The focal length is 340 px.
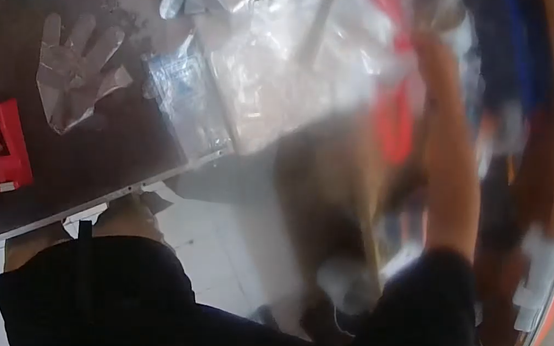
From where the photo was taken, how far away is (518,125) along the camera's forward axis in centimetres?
90.4

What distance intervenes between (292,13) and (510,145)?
84.7cm

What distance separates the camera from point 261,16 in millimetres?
605

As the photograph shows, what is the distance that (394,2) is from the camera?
710mm

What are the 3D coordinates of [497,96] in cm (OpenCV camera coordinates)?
(71.4, -19.6, 89.2)

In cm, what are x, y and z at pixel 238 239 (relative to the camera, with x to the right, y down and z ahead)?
(-16.8, 31.2, 154.7)

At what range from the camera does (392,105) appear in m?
0.785

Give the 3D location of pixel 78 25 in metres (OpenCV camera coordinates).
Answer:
(-0.349, -0.253, 0.483)

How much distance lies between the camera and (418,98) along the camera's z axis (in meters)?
0.822

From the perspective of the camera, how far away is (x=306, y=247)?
1816 mm

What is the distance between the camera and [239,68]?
1.927 ft

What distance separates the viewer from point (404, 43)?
0.759 meters

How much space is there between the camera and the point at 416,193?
90.6 centimetres
